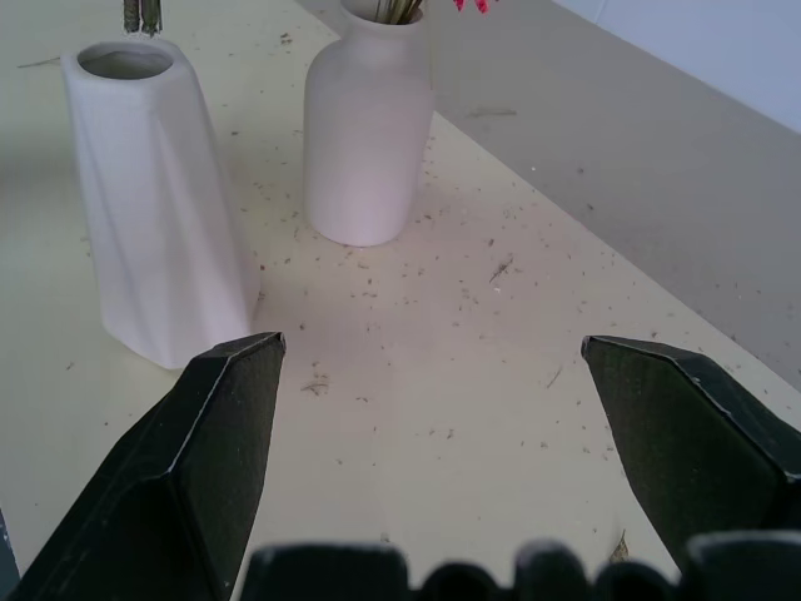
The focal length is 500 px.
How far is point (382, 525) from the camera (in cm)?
22.8
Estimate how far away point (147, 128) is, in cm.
17.3
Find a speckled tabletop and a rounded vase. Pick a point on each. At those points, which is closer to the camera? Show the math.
Speckled tabletop: pixel (526, 326), depth ≈ 32.6 cm
Rounded vase: pixel (367, 124), depth ≈ 27.2 cm
Compare the depths: 27.2 < 32.6
Answer: rounded vase
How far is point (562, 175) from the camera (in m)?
0.454
